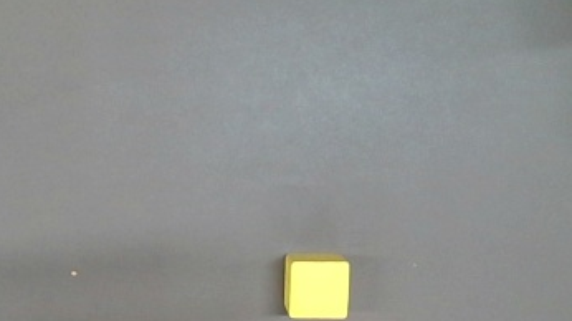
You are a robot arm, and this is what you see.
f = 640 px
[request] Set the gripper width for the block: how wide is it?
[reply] Approx. 55 millimetres
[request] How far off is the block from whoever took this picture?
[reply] Approx. 547 millimetres
